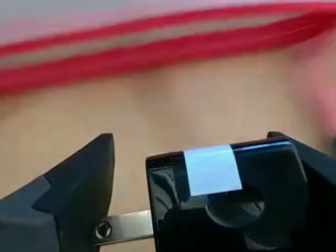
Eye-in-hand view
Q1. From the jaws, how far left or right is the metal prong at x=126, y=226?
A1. left: 0.019 metres

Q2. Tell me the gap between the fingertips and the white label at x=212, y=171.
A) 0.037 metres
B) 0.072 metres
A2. A

